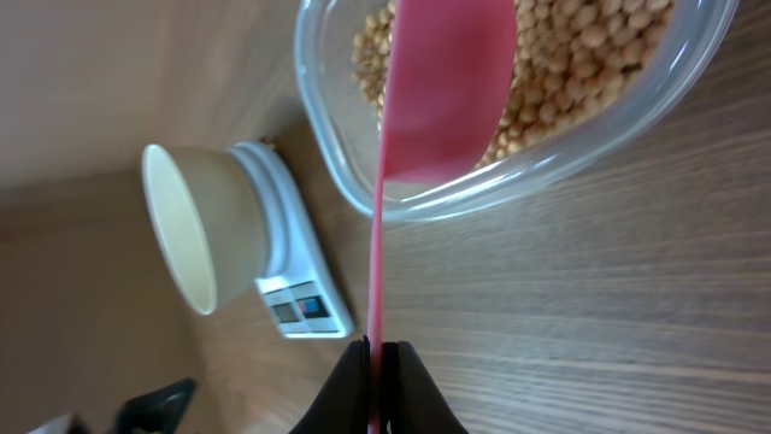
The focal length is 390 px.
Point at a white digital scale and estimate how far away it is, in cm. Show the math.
Location: (295, 283)
Edges: (237, 144), (318, 337)
Size in pixels = sqrt((318 - 237)^2 + (337 - 144)^2) = 209 px
Physical size ≈ 21.2 cm
Distance from the camera = focal length * physical size / size in pixels = 390 * 21.2 / 209 = 39.6 cm
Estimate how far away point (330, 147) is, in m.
0.196
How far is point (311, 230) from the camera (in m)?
0.363
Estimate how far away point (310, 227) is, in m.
0.364
